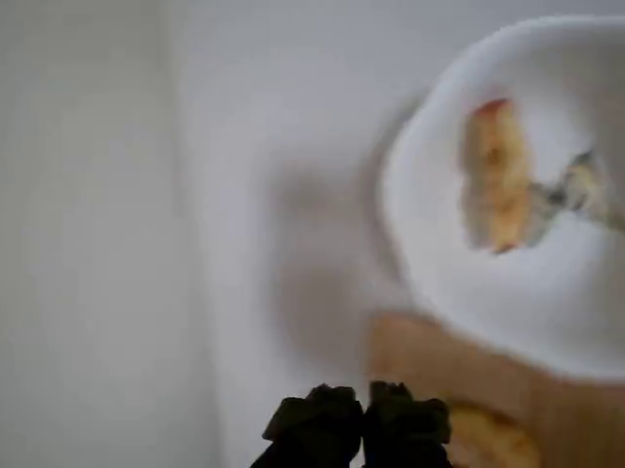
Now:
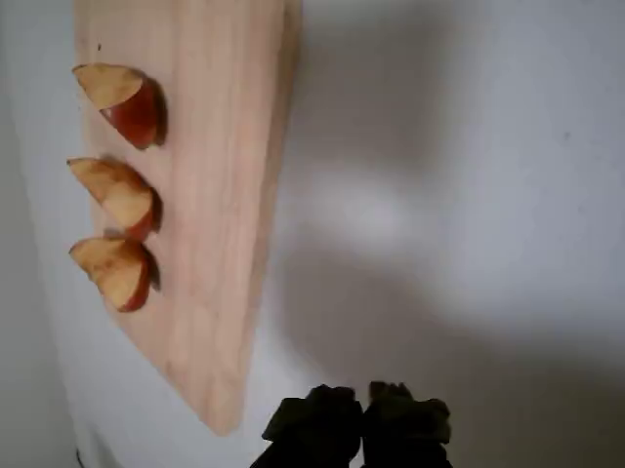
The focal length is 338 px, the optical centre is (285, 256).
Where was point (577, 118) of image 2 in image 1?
out of view
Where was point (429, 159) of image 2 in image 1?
out of view
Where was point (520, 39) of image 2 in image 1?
out of view
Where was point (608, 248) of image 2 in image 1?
out of view
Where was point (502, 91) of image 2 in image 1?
out of view
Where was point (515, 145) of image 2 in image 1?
out of view
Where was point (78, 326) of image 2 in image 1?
out of view
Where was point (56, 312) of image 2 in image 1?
out of view
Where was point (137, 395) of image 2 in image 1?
out of view
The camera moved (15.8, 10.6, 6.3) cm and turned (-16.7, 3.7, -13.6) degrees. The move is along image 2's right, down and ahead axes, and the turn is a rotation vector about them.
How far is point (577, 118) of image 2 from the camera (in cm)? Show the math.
Match in image 1: out of view, so can't triangulate
Depth ≈ 6.1 cm
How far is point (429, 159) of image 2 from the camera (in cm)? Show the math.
Match in image 1: out of view, so can't triangulate
Depth ≈ 7.8 cm
